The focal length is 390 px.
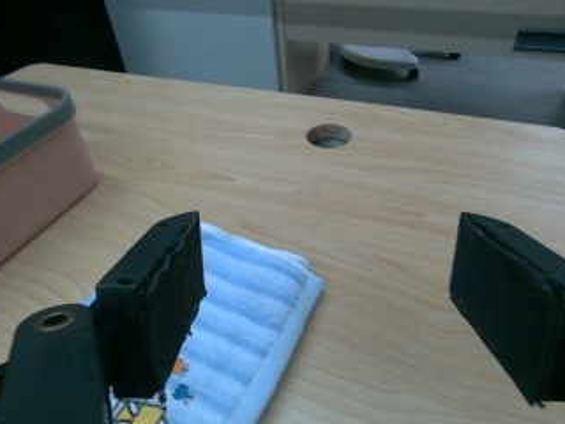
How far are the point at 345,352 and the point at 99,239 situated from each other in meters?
0.222

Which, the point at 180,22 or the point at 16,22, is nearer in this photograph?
the point at 16,22

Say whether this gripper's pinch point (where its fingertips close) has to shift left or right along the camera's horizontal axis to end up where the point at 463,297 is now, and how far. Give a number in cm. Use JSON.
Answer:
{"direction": "right", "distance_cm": 3.1}

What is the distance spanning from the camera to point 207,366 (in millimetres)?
218

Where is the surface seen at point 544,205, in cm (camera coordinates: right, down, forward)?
(22.0, -0.5, 31.2)

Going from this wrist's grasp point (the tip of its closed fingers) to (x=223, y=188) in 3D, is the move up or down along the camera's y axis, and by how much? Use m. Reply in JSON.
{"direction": "up", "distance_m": 0.029}

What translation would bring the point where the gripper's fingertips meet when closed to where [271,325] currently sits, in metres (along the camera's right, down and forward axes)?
(-0.019, 0.062, 0.120)

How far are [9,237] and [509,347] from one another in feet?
1.157

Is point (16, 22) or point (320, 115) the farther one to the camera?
point (16, 22)

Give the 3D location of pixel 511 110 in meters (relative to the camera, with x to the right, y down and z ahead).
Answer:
(0.930, -0.413, 1.522)

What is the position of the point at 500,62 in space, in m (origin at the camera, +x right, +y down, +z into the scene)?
(1.079, -0.739, 1.851)

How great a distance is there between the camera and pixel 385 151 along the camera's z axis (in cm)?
38.7

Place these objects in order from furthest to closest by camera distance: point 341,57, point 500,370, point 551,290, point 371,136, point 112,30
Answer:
point 341,57 → point 112,30 → point 371,136 → point 500,370 → point 551,290

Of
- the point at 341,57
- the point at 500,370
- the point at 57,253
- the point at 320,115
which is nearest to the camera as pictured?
the point at 500,370

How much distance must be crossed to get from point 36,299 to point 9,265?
0.052m

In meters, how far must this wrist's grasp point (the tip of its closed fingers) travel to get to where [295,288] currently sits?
0.143

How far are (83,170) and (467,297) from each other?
14.10 inches

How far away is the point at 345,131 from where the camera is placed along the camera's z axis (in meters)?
0.421

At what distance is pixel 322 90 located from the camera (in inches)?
69.80

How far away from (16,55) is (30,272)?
1409 mm

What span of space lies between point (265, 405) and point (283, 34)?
56.73 inches

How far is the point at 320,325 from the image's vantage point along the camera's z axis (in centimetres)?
24.8

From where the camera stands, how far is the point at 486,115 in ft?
4.939

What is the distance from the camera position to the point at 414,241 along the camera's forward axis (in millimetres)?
295

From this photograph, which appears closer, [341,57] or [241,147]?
[241,147]

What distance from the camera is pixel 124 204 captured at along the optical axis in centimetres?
35.7

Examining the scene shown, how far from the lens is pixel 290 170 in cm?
37.6
